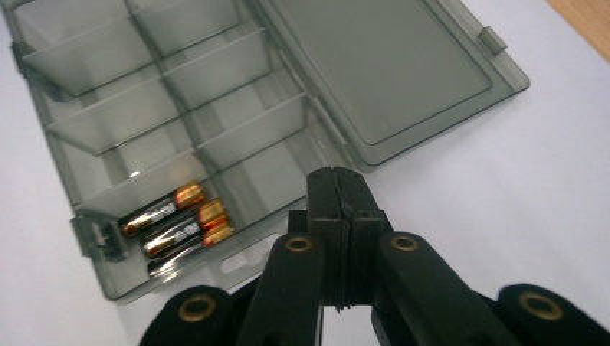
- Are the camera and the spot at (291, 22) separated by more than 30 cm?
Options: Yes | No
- No
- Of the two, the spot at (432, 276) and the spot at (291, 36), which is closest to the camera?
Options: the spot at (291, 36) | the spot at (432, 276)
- the spot at (432, 276)
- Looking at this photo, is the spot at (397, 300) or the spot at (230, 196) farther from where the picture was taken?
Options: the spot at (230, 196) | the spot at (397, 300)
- the spot at (230, 196)
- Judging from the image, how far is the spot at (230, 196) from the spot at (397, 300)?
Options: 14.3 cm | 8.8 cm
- 14.3 cm
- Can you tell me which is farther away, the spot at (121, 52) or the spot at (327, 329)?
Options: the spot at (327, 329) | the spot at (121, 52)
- the spot at (121, 52)
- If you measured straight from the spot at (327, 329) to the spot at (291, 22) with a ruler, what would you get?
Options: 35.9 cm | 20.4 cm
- 20.4 cm
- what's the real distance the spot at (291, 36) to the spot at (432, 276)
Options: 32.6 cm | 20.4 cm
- 20.4 cm
